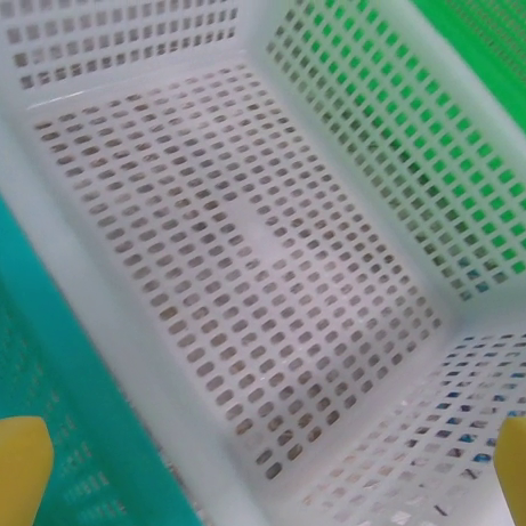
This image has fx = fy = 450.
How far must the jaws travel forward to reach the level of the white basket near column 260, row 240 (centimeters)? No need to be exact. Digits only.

20

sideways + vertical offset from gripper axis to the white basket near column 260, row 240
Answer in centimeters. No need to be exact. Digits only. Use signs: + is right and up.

(-1, -3)

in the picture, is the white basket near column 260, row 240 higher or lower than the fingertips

Higher.

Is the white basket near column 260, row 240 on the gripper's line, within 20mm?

No.

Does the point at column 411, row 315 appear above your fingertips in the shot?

Yes.

